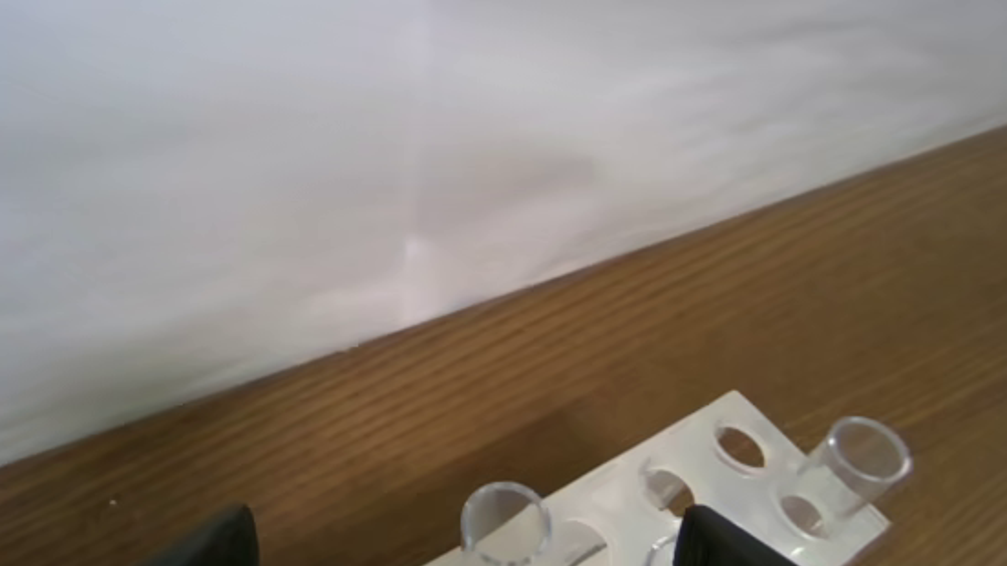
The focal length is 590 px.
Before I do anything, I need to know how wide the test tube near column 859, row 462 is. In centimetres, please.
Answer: 1.7 cm
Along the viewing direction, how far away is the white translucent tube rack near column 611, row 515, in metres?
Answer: 0.151 m
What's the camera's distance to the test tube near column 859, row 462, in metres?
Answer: 0.142 m
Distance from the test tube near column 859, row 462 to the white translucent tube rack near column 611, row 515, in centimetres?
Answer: 6.1 cm
